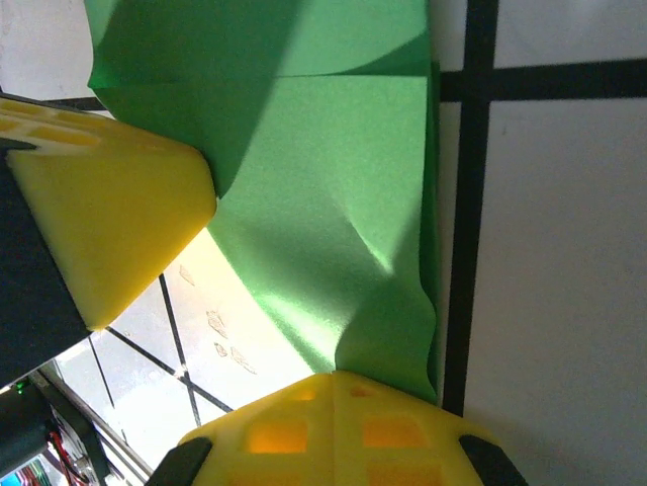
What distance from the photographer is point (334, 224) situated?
0.075 m

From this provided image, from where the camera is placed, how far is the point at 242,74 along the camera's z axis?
77 millimetres

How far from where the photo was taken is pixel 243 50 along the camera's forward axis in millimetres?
75

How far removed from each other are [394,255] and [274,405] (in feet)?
0.117

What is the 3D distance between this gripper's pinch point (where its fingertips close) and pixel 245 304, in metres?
0.033

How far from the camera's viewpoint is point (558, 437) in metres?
0.063

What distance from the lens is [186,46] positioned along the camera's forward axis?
0.085 meters

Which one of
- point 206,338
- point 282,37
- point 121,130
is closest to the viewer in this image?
point 282,37

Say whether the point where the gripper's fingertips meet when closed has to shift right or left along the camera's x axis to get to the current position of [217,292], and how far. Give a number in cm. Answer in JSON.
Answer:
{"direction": "left", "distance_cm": 3.2}

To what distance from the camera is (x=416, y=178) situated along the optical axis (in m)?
0.061

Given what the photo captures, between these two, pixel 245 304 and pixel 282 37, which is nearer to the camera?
pixel 282 37

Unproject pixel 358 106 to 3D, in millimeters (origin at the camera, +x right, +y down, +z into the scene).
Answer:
(6, -22, 63)

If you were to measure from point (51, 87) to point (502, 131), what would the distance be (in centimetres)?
14.9

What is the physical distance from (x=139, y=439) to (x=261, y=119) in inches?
8.79

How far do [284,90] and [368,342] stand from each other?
2.00 inches

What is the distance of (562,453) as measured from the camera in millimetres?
63

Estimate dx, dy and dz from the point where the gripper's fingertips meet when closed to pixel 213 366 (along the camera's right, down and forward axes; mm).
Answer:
(-38, 5, 39)

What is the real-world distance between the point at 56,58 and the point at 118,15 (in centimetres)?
4.7

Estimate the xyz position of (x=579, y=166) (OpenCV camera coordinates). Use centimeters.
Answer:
(3.2, -1.0, 4.9)

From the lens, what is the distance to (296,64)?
6.8 centimetres

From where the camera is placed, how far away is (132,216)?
0.250ft

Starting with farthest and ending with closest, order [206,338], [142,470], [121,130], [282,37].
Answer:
[142,470]
[206,338]
[121,130]
[282,37]

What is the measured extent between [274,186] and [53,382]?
1.167ft

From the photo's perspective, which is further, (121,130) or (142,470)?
(142,470)

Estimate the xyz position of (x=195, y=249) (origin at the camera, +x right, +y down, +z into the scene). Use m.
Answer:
(-0.036, 0.001, 0.113)

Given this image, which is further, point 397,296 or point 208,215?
point 208,215

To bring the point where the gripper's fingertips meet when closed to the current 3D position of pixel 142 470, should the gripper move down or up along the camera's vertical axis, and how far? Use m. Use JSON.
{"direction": "down", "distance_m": 0.104}
